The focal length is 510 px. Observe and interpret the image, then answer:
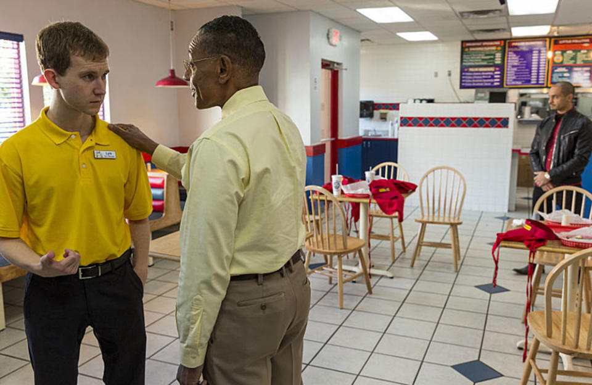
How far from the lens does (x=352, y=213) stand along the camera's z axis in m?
4.53

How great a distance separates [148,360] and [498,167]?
5.55m

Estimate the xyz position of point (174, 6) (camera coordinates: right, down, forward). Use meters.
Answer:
(-1.50, -2.29, 6.31)

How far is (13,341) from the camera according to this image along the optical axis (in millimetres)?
3285

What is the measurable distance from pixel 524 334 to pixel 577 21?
20.1ft

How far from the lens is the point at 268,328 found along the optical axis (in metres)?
1.33

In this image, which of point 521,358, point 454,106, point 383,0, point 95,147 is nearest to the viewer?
point 95,147

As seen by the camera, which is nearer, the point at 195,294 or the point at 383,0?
the point at 195,294

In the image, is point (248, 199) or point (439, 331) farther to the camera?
point (439, 331)

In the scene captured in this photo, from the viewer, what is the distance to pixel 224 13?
629 centimetres

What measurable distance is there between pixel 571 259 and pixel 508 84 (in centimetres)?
821

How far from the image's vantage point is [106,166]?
62.4 inches

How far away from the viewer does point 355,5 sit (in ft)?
20.5

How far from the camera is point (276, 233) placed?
1.35 metres

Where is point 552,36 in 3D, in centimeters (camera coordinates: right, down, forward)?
(458, -278, 917)

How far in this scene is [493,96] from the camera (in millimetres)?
9109

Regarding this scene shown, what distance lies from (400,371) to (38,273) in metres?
2.08

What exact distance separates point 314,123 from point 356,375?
4.51 meters

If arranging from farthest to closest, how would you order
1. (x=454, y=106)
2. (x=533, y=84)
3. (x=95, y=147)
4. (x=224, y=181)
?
(x=533, y=84), (x=454, y=106), (x=95, y=147), (x=224, y=181)

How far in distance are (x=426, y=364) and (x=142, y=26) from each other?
503 cm

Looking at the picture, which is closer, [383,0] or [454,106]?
[383,0]

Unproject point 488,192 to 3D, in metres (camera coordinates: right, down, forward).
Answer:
(2.67, 0.00, 7.14)

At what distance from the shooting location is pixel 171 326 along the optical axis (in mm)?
3488
